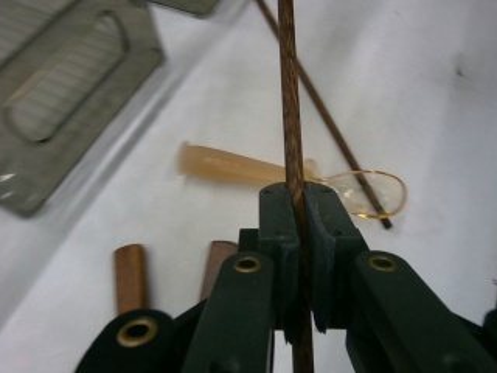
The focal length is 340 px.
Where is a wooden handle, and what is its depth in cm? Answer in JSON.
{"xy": [128, 255], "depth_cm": 17.5}
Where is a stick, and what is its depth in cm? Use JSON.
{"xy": [305, 78], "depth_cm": 23.9}
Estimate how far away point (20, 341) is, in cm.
16.6
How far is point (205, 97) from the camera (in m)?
0.23
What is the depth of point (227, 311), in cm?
5.8
